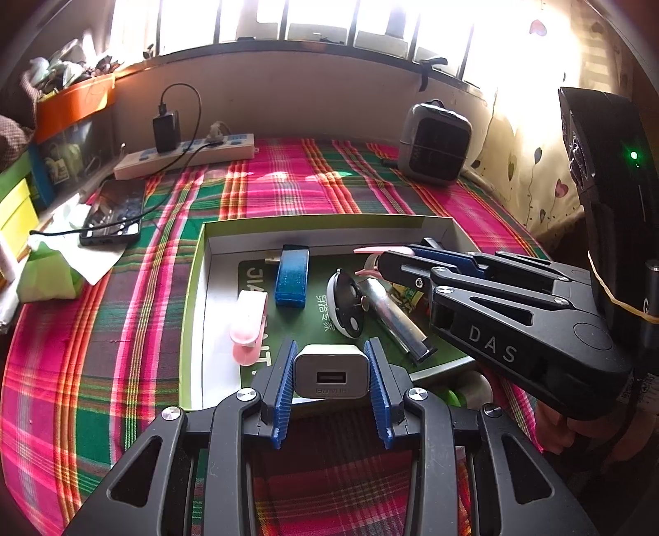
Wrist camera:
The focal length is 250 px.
Input: Let me know the depth of the surface at [321, 409]. Tell me briefly.
Output: From where the picture was taken, the surface at [321, 409] is about 11.8 centimetres away.
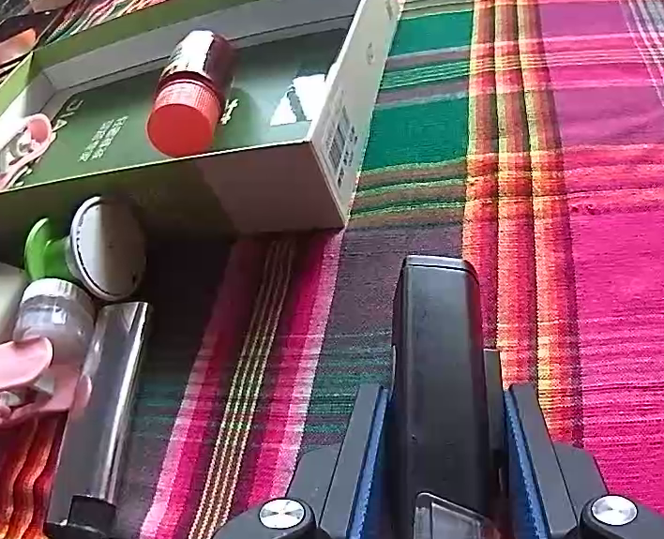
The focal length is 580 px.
Input: Let me know the depth of the surface at [102, 216]. Tell me briefly.
Output: From where the picture was taken, the surface at [102, 216] is about 17.8 centimetres away.
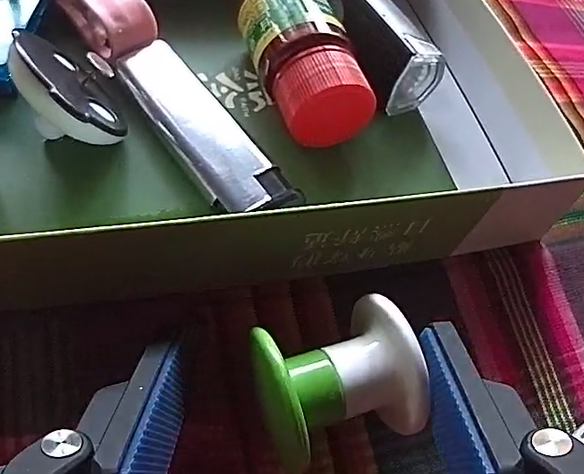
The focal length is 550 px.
Input: Let me know the depth of the surface at [504, 354]. Tell me briefly.
Output: From where the picture was taken, the surface at [504, 354] is about 14.6 centimetres away.
